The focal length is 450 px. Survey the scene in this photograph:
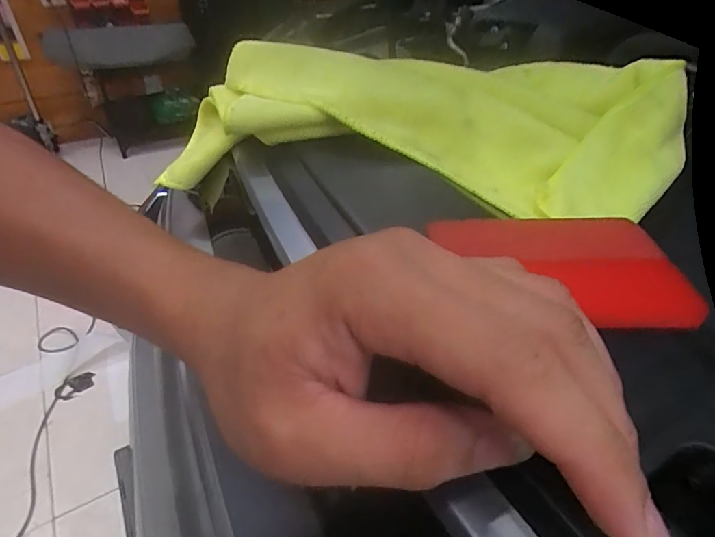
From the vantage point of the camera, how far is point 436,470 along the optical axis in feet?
0.388

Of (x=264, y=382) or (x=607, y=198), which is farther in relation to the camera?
(x=607, y=198)

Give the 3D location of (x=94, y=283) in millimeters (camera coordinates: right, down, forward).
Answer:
(-111, 7, 189)

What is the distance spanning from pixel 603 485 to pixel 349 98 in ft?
0.879

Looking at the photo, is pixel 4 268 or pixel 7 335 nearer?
pixel 4 268

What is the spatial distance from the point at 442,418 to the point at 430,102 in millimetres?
256

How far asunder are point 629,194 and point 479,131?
0.113m

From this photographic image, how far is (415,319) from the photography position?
108mm

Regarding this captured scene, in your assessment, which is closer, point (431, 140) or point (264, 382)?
point (264, 382)

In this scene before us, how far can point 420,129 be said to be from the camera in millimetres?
310

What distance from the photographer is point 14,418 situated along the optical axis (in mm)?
1342

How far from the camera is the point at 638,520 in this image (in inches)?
3.61

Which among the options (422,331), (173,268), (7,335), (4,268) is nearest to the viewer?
(422,331)

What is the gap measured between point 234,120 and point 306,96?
5.4cm

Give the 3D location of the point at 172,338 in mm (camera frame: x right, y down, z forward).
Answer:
(-70, 26, 168)

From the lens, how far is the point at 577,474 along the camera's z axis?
9.3 centimetres

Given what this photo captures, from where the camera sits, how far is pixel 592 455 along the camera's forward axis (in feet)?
0.305

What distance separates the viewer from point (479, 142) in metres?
0.319

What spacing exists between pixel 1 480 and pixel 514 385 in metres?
1.611

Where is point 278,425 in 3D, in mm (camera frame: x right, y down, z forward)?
(-21, 42, 120)

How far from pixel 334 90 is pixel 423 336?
243mm

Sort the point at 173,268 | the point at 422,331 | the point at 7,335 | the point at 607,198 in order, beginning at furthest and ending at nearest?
the point at 7,335 → the point at 607,198 → the point at 173,268 → the point at 422,331

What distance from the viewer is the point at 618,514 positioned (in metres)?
0.092
